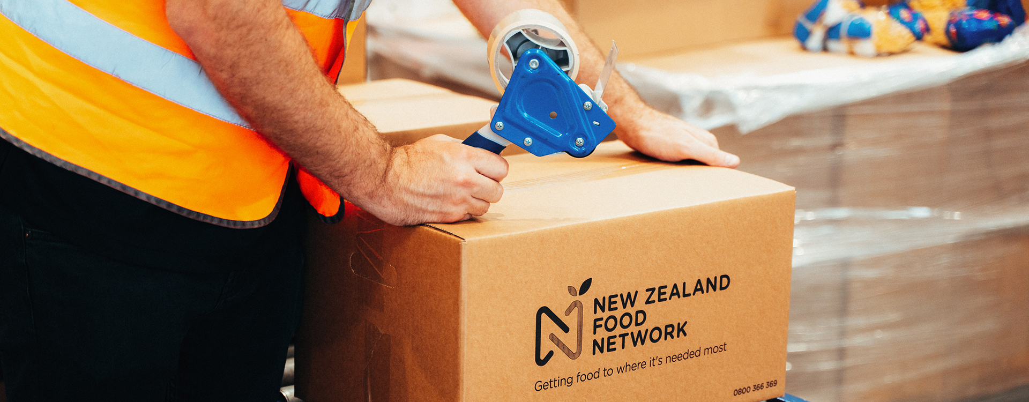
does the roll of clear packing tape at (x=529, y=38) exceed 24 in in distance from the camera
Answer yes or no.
Yes
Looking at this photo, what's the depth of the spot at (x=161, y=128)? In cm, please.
138.5 cm
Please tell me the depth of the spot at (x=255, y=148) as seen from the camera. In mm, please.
1451 mm
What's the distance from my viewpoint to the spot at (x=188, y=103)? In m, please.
1.388 m
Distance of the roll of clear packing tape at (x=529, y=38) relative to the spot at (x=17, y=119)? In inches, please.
22.5 in
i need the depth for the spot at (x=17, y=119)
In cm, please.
137.5 cm
